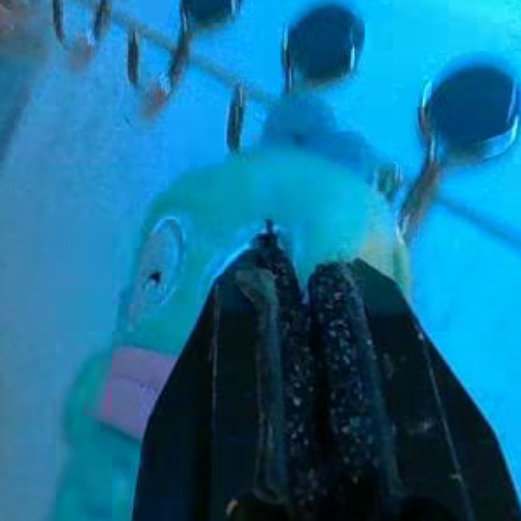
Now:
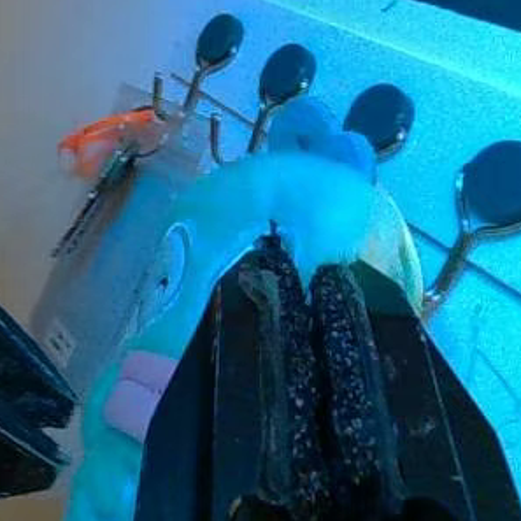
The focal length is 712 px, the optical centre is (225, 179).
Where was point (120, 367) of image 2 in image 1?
moved
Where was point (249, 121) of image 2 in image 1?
[93, 4]
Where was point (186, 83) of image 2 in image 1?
out of view
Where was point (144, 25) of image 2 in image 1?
out of view
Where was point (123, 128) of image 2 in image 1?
out of view
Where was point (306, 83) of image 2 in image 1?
out of view
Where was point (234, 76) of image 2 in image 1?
out of view
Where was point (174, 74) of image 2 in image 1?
out of view
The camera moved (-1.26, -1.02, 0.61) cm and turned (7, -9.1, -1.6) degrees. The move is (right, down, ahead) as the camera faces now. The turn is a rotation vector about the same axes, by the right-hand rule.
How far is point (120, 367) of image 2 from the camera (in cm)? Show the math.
In image 1: it moved, so can't triangulate
Estimated depth ≈ 11.3 cm
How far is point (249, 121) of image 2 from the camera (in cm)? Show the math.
In image 1: (93, 4)
Lens distortion: small
With the camera's turn undone = (93, 4) rotated by (-7, 9.1, 1.6) degrees = (213, 94)
Shift in x = 213 - 249 = -36 px
Pixels from centre = 213 - 225 = -12 px
Depth = (focal length * move right - pixels from centre * move ahead) / shift = (712 * (-1.26) - (-12) * 0.61) / (-36) = (-897.12 - (-7.32)) / (-36) = -889.8 / (-36) = 24.7 cm
